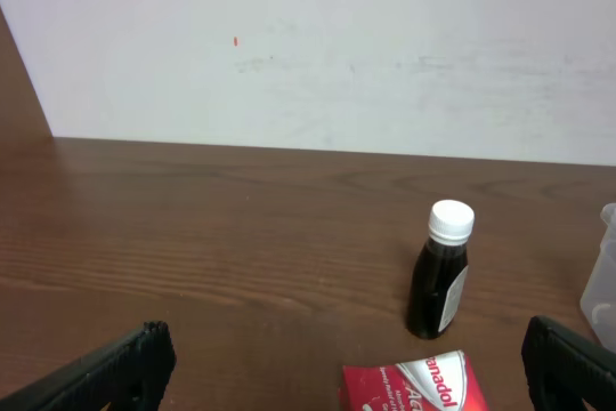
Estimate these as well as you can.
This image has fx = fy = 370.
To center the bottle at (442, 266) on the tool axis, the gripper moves 7.5 centimetres to the right and 8.5 centimetres down.
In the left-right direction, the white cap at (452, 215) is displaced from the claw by 7.8 centimetres to the right.
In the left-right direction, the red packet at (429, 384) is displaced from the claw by 5.7 centimetres to the right.
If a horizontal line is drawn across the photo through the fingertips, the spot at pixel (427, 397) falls below it.
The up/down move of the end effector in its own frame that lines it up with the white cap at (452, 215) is 4.6 centimetres down.
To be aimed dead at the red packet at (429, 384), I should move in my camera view down.
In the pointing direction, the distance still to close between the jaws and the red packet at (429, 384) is 8.6 centimetres.
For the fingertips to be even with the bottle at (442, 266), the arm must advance 15.1 centimetres.
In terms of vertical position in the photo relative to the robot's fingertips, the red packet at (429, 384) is further down.
